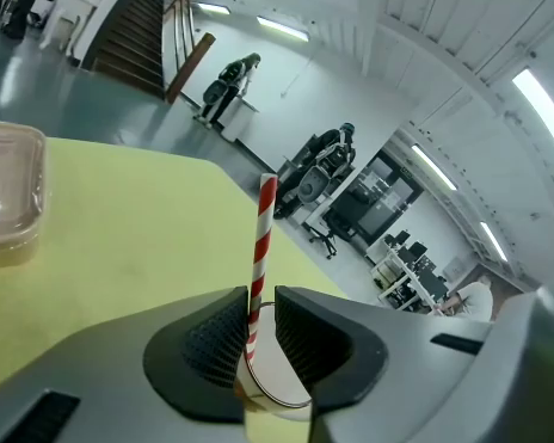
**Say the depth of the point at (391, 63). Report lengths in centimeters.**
184.9 centimeters

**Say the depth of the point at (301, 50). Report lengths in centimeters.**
253.4 centimeters

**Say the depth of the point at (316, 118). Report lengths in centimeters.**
278.3 centimeters

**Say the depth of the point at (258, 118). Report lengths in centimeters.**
306.7 centimeters

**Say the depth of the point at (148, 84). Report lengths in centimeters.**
185.1 centimeters

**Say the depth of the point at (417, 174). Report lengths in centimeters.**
382.5 centimeters

